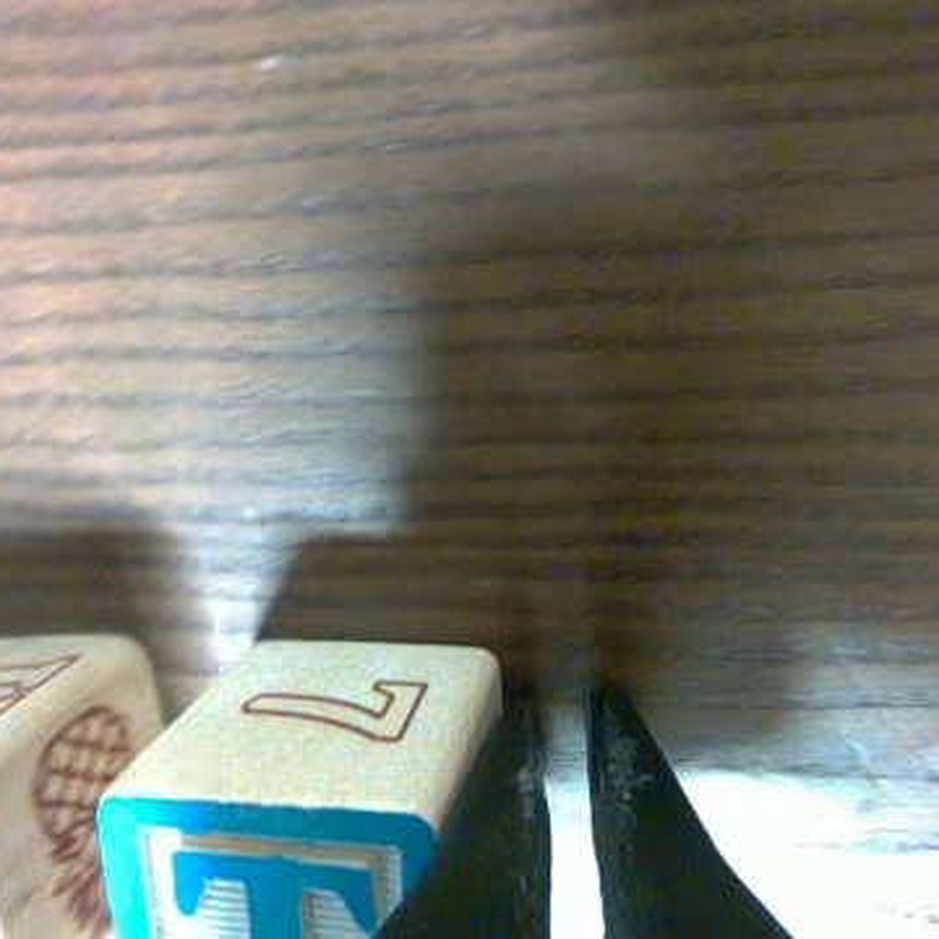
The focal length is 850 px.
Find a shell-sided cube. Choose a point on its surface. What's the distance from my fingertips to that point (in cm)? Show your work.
Where the fingertips would meet: pixel (543, 777), depth ≈ 9.5 cm
Shell-sided cube: pixel (272, 812), depth ≈ 7.3 cm
Forward = object depth - fingertip depth = 7.3 - 9.5 = -2.2 cm
Right of the fingertips ≈ -2.3 cm
Down from the fingertips ≈ -0.5 cm
Distance = √(forward² + right² + down²) = √((-2.2)² + (-2.3)² + (-0.5)²) = 3.2 cm
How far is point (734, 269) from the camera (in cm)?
8.4
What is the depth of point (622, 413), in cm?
8.8
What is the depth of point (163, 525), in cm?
9.7
